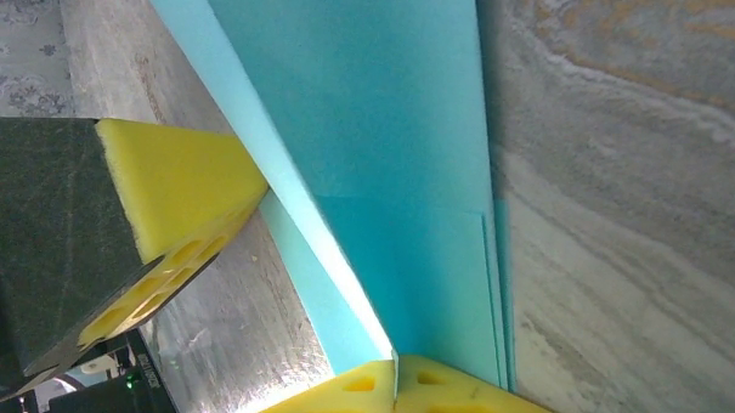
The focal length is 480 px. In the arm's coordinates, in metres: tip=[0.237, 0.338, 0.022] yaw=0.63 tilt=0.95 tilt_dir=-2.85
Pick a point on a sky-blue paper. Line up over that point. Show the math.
Sky-blue paper: pixel (324, 26)
Spot straight below the gripper: (418, 371)
Error right in the image ≈ -0.009 m
Error up in the image ≈ 0.068 m
Image right, in the arm's axes = (cos(yaw), sin(yaw)) = (cos(0.63), sin(0.63)) = (0.808, 0.589)
Image up, in the arm's axes = (-sin(yaw), cos(yaw)) = (-0.589, 0.808)
Move = error right × image right + error up × image up = -0.009 × (0.808, 0.589) + 0.068 × (-0.589, 0.808) = (-0.047, 0.050) m
Goal = tip + move = (0.237, 0.338) + (-0.047, 0.050) = (0.190, 0.388) m
Distance to move = √((-0.047)² + 0.050²) = 0.069 m
Lined up already (within 0.02 m)? 0.069 ≥ 0.02, so no
